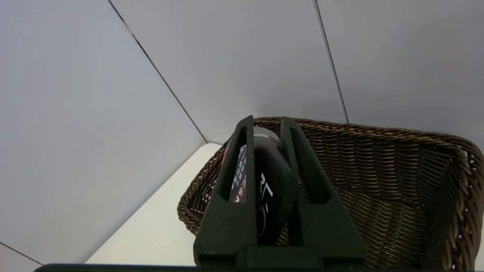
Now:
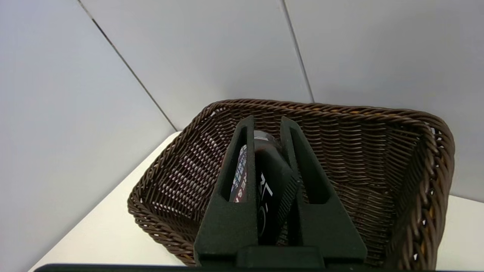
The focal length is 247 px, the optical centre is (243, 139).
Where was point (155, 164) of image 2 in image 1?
[200, 176]
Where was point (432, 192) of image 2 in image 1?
[466, 209]
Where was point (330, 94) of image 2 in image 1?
[365, 116]
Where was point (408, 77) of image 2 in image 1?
[441, 105]
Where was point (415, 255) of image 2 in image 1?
[453, 266]
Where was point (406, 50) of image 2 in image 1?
[439, 82]
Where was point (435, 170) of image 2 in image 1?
[469, 190]
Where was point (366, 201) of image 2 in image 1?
[399, 215]
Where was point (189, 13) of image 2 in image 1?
[234, 42]
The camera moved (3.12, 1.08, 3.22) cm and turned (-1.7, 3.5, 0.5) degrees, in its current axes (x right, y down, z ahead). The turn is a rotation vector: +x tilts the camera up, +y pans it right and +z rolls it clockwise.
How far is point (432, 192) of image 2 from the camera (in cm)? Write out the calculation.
Same point in image 1: (466, 209)
Lens distortion: small
With the camera's turn undone = (466, 209) rotated by (1.7, -3.5, -0.5) degrees = (439, 196)
Parallax in x = 439 - 432 = 7 px, too small to triangulate
Depth by eye ≈ 16.7 cm
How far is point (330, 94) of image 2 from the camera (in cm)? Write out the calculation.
Same point in image 1: (365, 116)
Lens distortion: small
With the camera's turn undone = (365, 116) rotated by (1.7, -3.5, -0.5) degrees = (347, 108)
Parallax in x = 347 - 330 = 17 px
Pixels from centre = 347 - 243 = 104 px
Depth = (focal length × move right - pixels from centre × move ahead) / parallax = (247 × 3.12 - 104 × 3.22) / 17 = (770.64 - 334.88) / 17 = 435.76 / 17 = 25.6 cm
